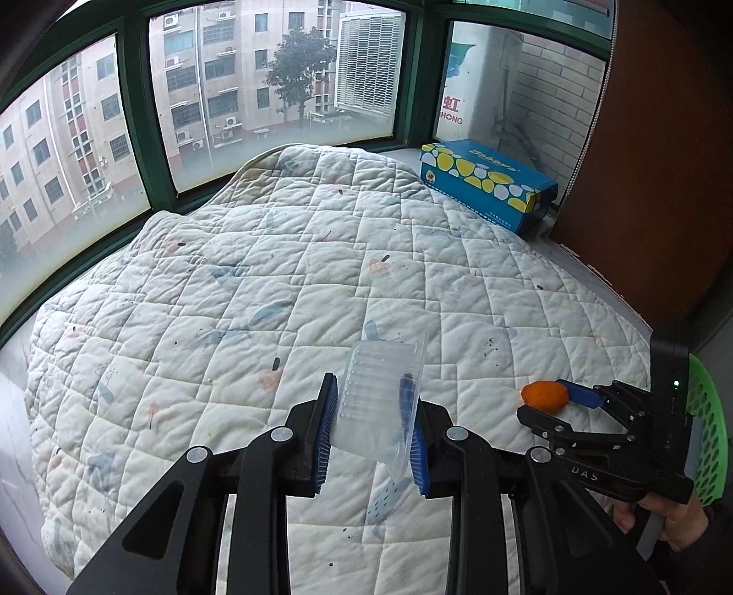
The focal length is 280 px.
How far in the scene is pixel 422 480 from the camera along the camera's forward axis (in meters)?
0.07

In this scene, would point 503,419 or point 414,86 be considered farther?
point 414,86

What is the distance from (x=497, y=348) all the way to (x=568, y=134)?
3.440 ft

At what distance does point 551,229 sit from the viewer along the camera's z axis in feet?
1.47

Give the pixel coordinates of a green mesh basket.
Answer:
(708, 435)

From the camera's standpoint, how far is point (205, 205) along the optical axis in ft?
1.40

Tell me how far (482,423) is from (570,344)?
0.16 m

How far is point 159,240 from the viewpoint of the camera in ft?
1.10

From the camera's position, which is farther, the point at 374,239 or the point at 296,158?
the point at 296,158

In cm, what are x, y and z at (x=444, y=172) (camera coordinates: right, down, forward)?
(14.0, -24.9, 44.7)

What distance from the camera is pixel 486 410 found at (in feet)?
0.74

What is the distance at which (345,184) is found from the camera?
46.7 centimetres

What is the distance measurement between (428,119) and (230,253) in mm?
633

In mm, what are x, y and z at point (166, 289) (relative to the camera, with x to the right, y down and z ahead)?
(-255, -28, 295)

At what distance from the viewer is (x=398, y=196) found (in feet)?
1.48

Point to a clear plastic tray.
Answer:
(383,396)

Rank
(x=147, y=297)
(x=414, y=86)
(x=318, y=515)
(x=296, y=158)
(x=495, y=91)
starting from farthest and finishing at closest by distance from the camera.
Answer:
(x=495, y=91) → (x=414, y=86) → (x=296, y=158) → (x=147, y=297) → (x=318, y=515)

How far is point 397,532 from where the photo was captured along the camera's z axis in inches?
6.30

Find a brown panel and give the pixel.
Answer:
(664, 160)

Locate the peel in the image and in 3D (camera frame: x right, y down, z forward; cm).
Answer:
(545,395), at (16.5, 7.7, 21.2)

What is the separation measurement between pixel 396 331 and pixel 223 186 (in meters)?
0.45
